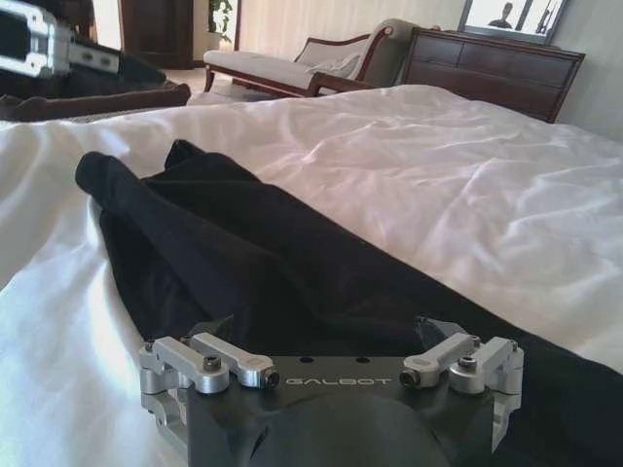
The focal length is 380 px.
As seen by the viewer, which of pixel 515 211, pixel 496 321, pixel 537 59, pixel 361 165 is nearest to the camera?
pixel 496 321

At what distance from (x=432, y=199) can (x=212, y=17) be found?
5.51m

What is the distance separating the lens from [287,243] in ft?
1.10

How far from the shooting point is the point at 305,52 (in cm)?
380.7

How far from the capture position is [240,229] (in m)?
0.35

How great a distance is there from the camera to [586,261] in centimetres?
44.3

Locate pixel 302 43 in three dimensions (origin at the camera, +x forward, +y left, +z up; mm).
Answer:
(3895, 56, 1985)

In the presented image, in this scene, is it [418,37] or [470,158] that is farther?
[418,37]

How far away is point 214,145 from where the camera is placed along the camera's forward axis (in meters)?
0.55

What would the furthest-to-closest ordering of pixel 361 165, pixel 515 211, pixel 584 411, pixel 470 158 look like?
pixel 470 158, pixel 361 165, pixel 515 211, pixel 584 411

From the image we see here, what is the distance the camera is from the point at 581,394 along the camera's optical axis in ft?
0.75

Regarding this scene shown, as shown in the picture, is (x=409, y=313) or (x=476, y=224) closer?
(x=409, y=313)

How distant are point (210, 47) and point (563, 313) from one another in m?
5.63

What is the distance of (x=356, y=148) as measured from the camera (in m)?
0.69

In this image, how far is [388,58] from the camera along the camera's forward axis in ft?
10.22

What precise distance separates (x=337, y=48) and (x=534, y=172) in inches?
131.59

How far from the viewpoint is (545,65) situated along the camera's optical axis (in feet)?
8.35

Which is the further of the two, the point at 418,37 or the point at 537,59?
the point at 418,37

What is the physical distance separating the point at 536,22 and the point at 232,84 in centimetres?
300.5

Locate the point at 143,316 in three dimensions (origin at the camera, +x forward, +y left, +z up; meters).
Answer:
(0.270, 0.116, -0.057)

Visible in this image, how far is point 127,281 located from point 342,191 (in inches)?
11.19

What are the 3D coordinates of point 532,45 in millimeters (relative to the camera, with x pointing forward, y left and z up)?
(2584, -1536, 1310)

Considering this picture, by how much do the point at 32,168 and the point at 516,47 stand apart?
120.40 inches
